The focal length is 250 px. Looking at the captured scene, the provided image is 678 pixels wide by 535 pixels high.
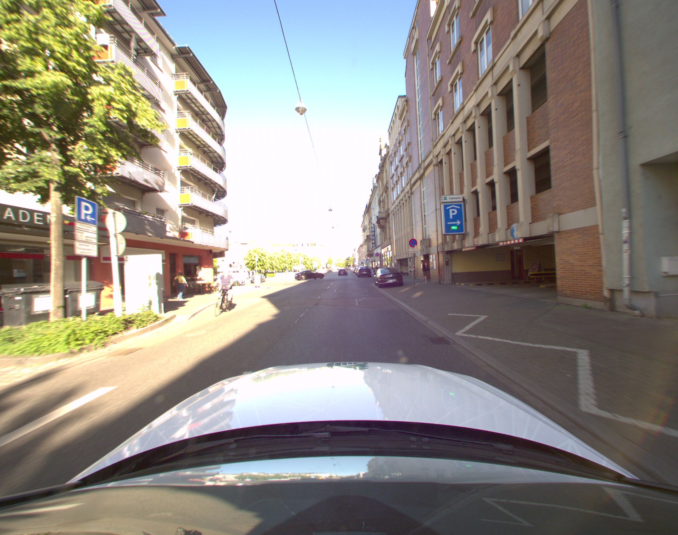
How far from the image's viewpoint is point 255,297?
16.5 metres

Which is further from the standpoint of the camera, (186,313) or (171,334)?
(186,313)

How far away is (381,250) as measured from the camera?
4535 centimetres

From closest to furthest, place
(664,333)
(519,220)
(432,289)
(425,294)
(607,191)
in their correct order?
(664,333) < (607,191) < (519,220) < (425,294) < (432,289)

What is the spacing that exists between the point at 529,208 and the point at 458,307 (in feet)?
14.0

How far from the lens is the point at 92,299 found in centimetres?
956

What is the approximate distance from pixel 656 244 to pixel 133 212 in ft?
64.2

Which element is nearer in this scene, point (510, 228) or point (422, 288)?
point (510, 228)

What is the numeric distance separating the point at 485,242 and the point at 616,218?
565 centimetres

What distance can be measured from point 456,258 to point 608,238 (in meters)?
11.0

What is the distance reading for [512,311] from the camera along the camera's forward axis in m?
7.03

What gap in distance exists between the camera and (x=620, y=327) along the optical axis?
489 cm

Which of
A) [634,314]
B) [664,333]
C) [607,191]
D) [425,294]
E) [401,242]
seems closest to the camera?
[664,333]

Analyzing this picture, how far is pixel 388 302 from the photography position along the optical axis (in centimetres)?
1116

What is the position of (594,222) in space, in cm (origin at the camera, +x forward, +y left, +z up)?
(650, -642, 111)

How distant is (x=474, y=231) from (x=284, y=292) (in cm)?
1284

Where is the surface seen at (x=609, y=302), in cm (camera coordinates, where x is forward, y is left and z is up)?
(611, -639, -86)

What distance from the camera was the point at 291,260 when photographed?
77519 millimetres

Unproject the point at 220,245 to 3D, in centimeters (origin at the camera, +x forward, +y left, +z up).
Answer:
(2229, 1087, 173)

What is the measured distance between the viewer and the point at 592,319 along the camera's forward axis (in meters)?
5.67

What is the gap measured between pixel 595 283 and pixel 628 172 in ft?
8.81

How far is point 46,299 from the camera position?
8.09 meters
